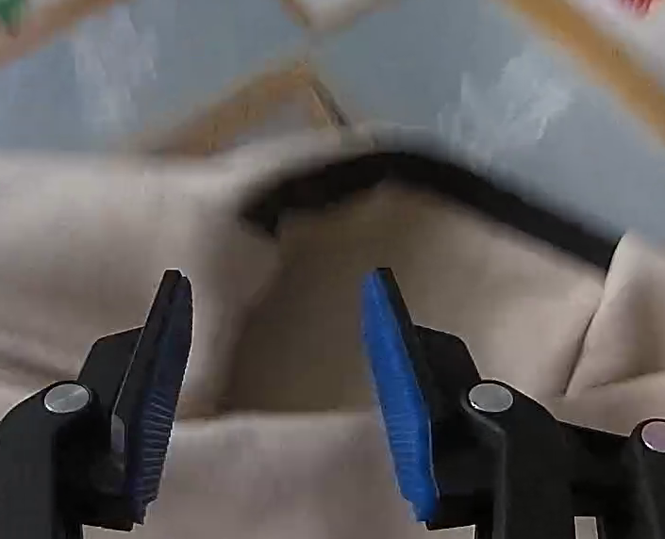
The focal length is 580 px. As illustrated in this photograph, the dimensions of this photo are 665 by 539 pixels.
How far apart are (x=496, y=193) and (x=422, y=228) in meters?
0.023

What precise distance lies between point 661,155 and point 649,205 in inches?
0.74

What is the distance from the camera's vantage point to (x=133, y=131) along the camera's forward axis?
0.626 ft

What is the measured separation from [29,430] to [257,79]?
15.6cm

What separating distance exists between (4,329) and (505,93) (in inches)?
6.84

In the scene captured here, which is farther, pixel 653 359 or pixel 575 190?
pixel 575 190

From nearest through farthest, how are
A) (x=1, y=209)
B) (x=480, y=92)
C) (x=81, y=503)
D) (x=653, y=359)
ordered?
(x=81, y=503) → (x=653, y=359) → (x=1, y=209) → (x=480, y=92)

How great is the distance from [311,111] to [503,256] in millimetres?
82

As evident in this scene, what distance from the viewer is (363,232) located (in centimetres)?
15.9

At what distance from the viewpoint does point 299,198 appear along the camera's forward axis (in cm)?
14.9

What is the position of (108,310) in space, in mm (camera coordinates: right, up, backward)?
(-59, -12, -146)

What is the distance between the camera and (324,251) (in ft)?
0.519

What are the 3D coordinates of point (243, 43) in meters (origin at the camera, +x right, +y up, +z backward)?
(-0.032, 0.083, -0.200)

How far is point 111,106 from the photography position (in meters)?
0.195

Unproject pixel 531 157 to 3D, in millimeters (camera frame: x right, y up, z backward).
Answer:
(63, 33, -173)

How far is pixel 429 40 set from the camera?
195mm

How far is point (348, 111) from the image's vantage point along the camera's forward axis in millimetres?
188

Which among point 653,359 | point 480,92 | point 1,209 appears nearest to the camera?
point 653,359

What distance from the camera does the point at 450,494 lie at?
7.1 centimetres

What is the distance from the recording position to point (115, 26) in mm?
206

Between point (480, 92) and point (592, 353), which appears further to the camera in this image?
point (480, 92)

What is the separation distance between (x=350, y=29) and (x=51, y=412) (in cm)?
17.3
